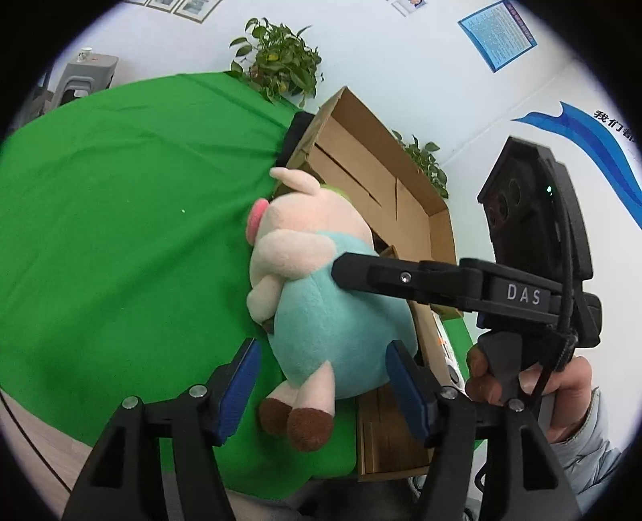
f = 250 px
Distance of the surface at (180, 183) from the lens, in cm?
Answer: 20.7
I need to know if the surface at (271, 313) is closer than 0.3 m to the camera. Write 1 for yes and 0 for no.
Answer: 1
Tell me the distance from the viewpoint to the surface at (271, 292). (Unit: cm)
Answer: 15.0
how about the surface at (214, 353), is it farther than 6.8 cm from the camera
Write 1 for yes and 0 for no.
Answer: 1
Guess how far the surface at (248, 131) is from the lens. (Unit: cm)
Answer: 38.2
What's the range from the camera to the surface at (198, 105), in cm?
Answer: 31.6
